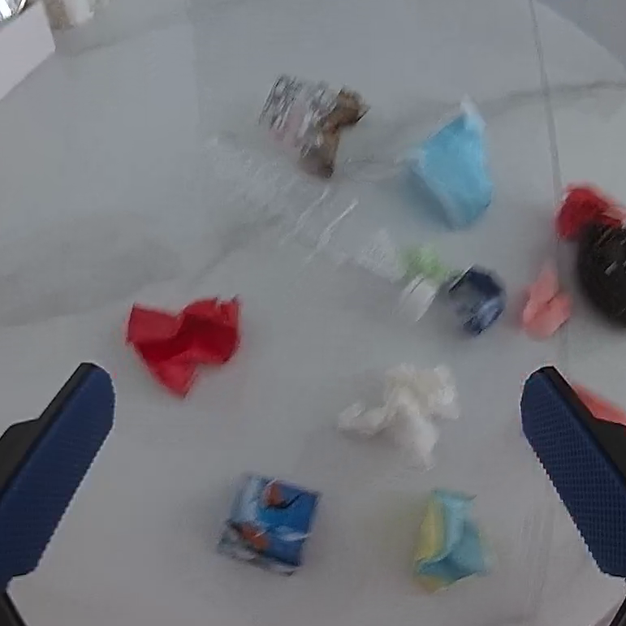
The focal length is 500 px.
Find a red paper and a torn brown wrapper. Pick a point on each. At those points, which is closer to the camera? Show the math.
Red paper: pixel (173, 345), depth ~ 32.5 cm
Torn brown wrapper: pixel (304, 114), depth ~ 46.3 cm
Comparison: 32.5 < 46.3
Closer: red paper
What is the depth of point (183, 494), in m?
0.291
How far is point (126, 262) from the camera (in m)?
0.400
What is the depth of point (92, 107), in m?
0.528
